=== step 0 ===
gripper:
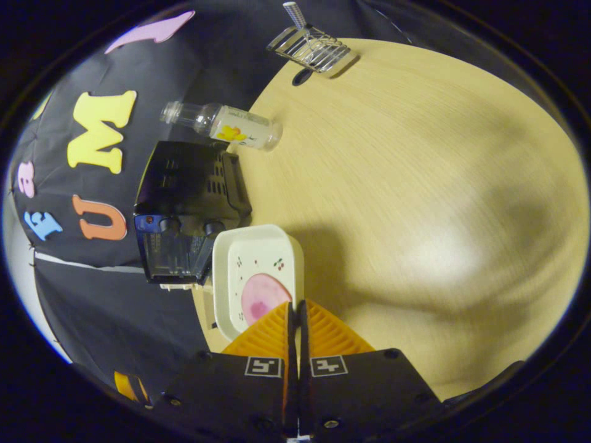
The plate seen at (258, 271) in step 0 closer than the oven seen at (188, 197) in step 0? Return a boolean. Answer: True
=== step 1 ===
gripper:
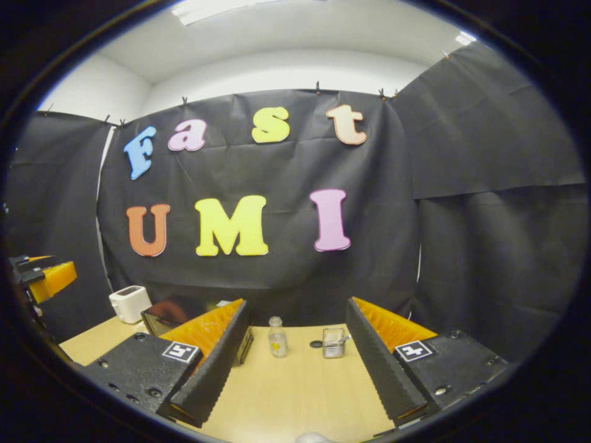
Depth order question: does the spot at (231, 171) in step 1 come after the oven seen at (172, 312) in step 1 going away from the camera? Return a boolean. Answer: True
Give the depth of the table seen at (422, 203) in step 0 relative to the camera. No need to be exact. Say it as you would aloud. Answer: Five inches.
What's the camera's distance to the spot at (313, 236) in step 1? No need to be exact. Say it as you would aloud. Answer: Thirty-two inches.
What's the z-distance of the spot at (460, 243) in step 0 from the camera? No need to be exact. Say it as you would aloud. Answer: Four inches.
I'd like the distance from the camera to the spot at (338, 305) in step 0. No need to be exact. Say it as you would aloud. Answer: Seven inches.
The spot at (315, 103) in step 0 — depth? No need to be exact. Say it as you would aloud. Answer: Nine inches.
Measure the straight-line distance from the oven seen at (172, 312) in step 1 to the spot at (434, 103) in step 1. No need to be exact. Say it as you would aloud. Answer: Fifty-six inches.
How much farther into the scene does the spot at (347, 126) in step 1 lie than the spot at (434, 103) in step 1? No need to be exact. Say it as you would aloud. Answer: Thirteen inches.
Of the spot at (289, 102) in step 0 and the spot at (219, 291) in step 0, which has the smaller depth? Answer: The spot at (219, 291) in step 0.
